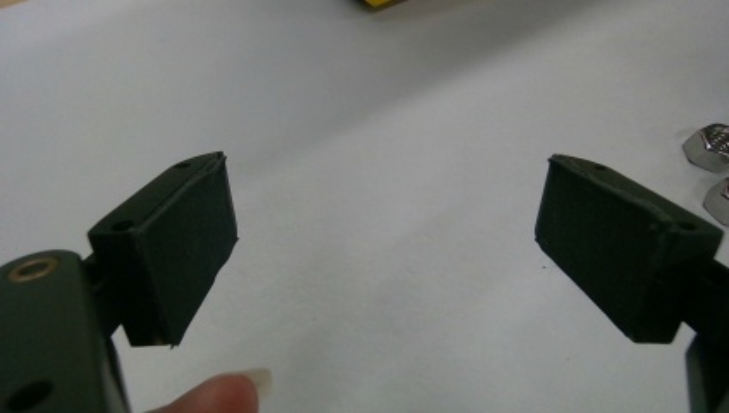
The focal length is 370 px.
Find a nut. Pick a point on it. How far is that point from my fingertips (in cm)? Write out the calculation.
Where the fingertips would meet: pixel (381, 190), depth ≈ 10.8 cm
Nut: pixel (707, 143), depth ≈ 18.1 cm
Forward = object depth - fingertip depth = 18.1 - 10.8 = 7.3 cm
Right of the fingertips ≈ 16.3 cm
Down from the fingertips ≈ -2.6 cm
Total distance = √(forward² + right² + down²) = √(7.3² + 16.3² + (-2.6)²) = 18.0 cm
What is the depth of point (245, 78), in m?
0.233
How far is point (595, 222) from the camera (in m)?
0.081
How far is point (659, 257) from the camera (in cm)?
6.7
